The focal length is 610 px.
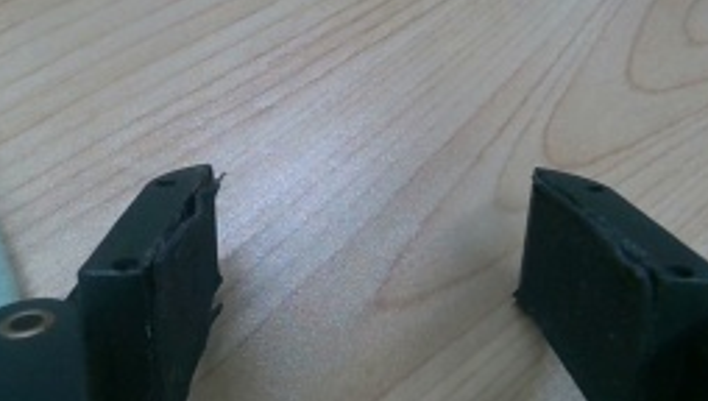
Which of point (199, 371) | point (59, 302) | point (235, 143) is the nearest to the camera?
point (59, 302)

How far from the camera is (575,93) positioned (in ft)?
0.432

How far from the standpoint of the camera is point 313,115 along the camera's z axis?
125 mm

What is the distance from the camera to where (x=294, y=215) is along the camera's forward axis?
0.113 meters

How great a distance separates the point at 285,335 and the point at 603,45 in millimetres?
96

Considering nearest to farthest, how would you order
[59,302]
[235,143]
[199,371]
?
1. [59,302]
2. [199,371]
3. [235,143]

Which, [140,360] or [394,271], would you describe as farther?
[394,271]

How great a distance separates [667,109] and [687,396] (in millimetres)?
79

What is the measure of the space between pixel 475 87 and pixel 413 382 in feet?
0.211

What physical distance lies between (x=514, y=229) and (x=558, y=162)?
1.9 centimetres

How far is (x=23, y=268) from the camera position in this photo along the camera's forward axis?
10.5 cm

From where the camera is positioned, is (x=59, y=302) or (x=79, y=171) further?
(x=79, y=171)

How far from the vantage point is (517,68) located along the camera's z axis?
13.4 cm

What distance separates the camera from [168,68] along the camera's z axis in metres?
0.129

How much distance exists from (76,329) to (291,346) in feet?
0.151

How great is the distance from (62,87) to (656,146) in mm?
124

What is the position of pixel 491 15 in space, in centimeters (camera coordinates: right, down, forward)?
(3.2, -4.3, 14.2)

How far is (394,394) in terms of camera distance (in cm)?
9.9

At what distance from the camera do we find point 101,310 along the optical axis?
65 millimetres

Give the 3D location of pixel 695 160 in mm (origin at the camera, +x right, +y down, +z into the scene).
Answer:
(68, -8, 125)

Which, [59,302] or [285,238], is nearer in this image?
[59,302]

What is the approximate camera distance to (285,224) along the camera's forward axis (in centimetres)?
11.2

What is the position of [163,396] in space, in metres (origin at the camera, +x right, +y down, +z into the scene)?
(-0.022, 0.023, 0.070)
